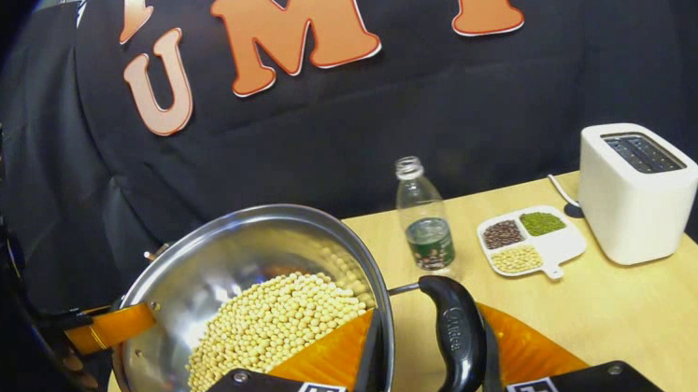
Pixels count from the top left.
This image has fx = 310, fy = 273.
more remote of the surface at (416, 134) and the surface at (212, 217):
the surface at (212, 217)
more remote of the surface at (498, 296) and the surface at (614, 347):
the surface at (498, 296)
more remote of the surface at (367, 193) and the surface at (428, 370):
the surface at (367, 193)
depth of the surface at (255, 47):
23.5 in
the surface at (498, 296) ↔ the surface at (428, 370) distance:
6.0 in
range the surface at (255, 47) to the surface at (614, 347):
34.8 in
